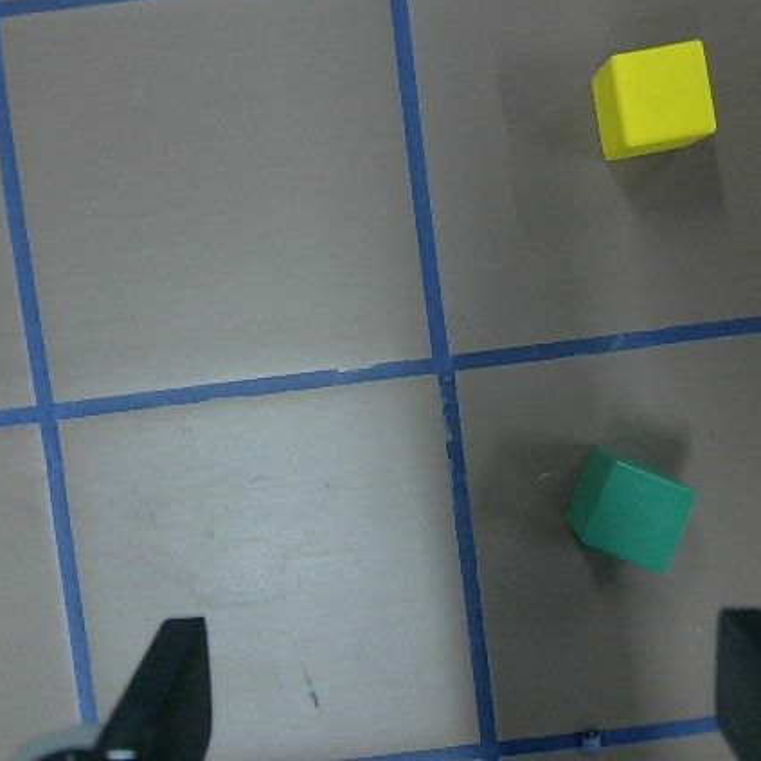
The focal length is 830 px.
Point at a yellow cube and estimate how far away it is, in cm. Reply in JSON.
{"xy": [653, 98], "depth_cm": 44.3}
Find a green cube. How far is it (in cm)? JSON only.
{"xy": [632, 510], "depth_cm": 45.1}
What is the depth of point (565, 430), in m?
0.501
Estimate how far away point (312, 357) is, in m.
0.500
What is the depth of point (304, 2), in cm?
48.9
